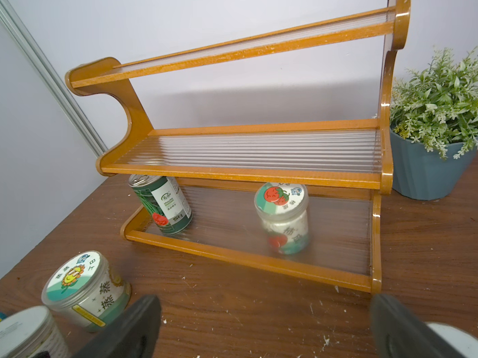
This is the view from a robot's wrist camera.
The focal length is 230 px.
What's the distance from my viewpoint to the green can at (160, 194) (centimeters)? about 41.5 centimeters
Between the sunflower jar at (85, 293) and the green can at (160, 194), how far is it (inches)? about 6.7 inches
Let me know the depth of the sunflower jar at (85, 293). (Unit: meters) about 0.327 meters
